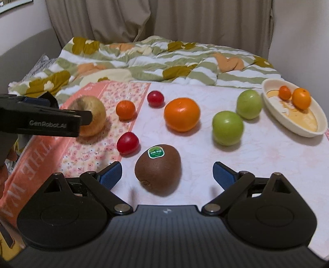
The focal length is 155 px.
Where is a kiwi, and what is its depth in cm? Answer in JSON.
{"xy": [158, 169], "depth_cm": 16.5}
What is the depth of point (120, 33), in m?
1.15
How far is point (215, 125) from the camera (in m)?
0.21
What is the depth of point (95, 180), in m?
0.08
